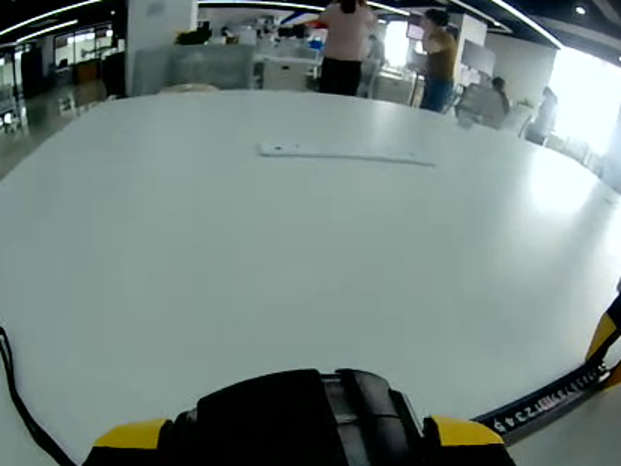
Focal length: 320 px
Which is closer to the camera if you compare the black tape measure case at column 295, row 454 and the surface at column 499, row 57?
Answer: the black tape measure case at column 295, row 454
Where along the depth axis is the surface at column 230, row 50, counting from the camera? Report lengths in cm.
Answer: roughly 99.1 cm
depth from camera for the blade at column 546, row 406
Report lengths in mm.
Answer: roughly 144 mm
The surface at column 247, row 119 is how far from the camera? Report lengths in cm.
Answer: roughly 60.4 cm
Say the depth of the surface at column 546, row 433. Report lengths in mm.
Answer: roughly 135 mm
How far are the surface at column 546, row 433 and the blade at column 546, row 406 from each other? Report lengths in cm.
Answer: roughly 2.0 cm
